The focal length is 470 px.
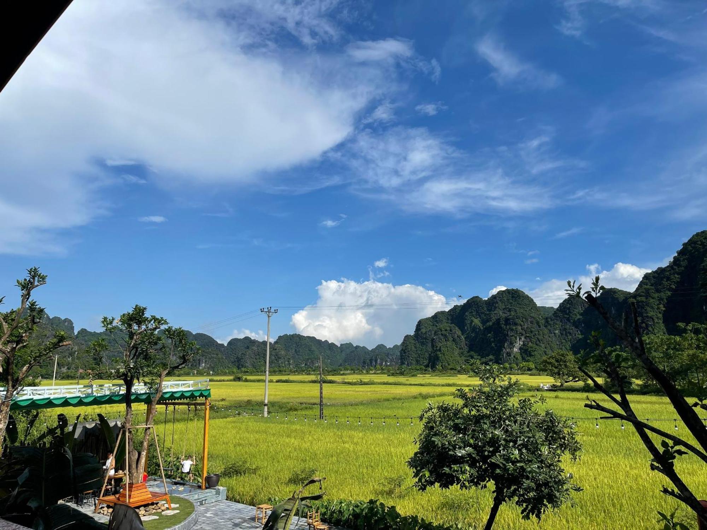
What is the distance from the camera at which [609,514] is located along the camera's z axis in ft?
33.2

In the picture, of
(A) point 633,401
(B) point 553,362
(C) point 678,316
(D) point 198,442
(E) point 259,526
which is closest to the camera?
(E) point 259,526

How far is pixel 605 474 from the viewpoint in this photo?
13.7 m

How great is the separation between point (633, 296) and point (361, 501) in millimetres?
66637

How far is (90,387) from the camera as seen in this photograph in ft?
44.4

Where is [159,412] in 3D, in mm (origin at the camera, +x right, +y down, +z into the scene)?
(-13678, 10405, 32938)

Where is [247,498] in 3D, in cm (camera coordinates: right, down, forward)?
(-275, 609, 1214)

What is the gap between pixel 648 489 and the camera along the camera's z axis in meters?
12.0

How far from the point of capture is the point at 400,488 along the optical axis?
12336 mm

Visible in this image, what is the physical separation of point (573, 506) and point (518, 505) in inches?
155

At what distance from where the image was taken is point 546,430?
750 centimetres

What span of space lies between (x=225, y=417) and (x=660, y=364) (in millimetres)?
30652

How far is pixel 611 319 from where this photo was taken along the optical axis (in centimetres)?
109

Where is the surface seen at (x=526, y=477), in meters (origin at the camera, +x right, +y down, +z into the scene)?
(2.52, 3.10, 6.81)

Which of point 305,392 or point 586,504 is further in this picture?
point 305,392

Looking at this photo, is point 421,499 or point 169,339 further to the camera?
point 169,339

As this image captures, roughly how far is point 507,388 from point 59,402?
39.1ft

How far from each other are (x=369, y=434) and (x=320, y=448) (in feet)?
12.9

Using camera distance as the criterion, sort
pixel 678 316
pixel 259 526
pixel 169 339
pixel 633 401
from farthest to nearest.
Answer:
pixel 678 316, pixel 633 401, pixel 169 339, pixel 259 526

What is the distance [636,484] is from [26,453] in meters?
14.5

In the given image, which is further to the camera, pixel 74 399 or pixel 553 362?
pixel 553 362

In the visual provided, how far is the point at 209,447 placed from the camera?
1908 cm

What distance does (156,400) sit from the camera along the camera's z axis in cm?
1367
